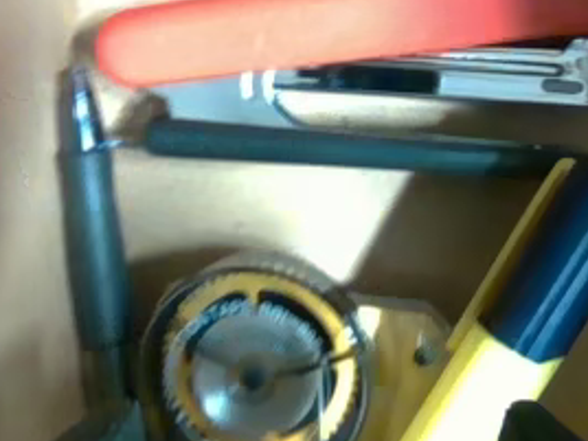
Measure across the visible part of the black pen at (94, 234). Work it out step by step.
Physical span ≈ 1.2 cm
Edge pixels: (65, 239), (119, 231)
Apparent span = √((119 − 65)² + (239 − 231)²) = 55 px
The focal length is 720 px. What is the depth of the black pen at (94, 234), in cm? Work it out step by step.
Depth = focal length × physical span / apparent span = 720 × 1.2 / 55 = 15.7 cm
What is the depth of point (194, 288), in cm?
14.6
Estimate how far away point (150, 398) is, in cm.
14.8
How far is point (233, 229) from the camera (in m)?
0.159
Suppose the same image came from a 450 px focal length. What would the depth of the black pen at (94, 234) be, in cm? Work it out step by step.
Depth = focal length × physical span / apparent span = 450 × 1.2 / 55 = 9.8 cm
